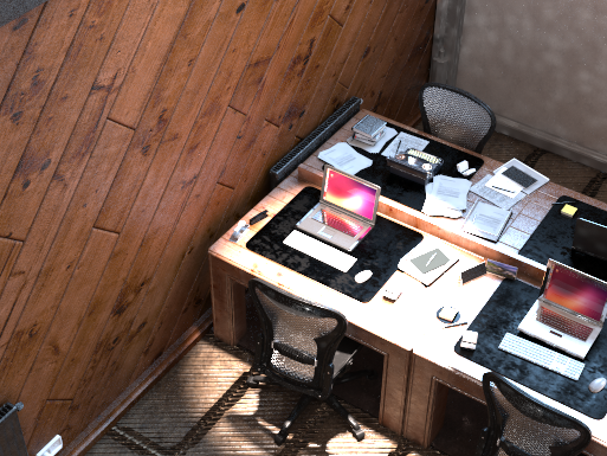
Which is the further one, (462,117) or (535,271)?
(462,117)

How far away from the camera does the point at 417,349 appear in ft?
18.2

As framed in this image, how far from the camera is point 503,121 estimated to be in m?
8.18

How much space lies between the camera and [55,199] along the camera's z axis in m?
4.95

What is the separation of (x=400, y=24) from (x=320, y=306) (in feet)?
9.43

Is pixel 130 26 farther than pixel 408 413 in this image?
No

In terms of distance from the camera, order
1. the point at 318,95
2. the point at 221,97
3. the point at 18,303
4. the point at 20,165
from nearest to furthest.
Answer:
1. the point at 20,165
2. the point at 18,303
3. the point at 221,97
4. the point at 318,95

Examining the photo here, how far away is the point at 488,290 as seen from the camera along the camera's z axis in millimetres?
5886

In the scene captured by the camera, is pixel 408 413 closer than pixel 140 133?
No

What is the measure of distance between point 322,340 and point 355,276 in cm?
55

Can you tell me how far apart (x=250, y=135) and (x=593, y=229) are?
2070 millimetres

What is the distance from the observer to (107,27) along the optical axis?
478 centimetres

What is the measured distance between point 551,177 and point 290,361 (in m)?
2.98

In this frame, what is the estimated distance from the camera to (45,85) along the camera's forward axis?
4.59 metres

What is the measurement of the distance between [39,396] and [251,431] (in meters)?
1.26

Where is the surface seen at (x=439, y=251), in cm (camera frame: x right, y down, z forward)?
(79, 14, 610)

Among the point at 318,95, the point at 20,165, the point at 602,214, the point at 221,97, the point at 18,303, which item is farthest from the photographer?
the point at 318,95

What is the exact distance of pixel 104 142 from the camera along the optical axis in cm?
510

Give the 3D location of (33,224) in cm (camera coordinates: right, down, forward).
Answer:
(-125, -2, 489)

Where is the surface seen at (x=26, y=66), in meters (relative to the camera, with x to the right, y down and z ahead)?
(-1.17, -0.68, 4.44)

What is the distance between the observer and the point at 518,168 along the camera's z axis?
668 centimetres

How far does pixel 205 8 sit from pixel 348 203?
155cm

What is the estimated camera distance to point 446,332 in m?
5.65
